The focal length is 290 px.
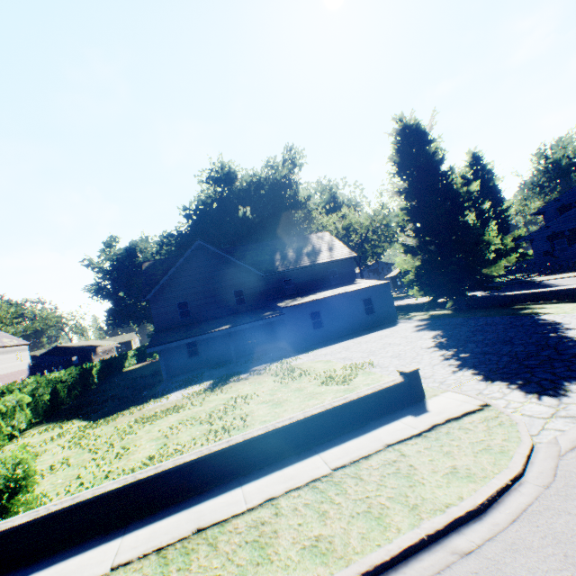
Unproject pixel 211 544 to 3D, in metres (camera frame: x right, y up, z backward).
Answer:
(-1.22, -4.11, -4.62)

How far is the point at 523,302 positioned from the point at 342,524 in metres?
20.4

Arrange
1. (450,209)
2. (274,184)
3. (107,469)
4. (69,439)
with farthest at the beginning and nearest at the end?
(274,184) → (450,209) → (69,439) → (107,469)

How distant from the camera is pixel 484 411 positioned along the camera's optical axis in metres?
6.61

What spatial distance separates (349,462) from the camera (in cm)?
594

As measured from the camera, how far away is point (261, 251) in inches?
1244

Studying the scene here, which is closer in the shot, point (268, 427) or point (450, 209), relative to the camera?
point (268, 427)

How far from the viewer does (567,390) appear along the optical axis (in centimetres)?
678

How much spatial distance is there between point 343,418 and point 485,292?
2905 cm

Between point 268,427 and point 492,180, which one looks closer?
point 268,427

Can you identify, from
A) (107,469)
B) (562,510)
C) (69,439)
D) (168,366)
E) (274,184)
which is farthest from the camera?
(274,184)

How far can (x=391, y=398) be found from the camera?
25.7 feet

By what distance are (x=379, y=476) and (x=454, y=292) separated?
1980cm

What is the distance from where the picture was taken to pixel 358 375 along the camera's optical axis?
12.0 meters

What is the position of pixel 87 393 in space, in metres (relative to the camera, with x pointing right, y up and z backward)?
(-18.08, -9.55, -26.00)

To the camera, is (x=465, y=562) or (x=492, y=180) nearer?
(x=465, y=562)

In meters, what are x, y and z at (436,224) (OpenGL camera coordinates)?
(11.19, 4.77, -21.64)

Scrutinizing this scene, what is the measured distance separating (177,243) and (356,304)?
27.0 m

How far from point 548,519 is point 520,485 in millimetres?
647

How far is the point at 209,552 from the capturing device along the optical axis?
447 centimetres

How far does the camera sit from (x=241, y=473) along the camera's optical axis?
646cm

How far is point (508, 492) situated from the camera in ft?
14.3

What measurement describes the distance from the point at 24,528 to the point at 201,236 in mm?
38149
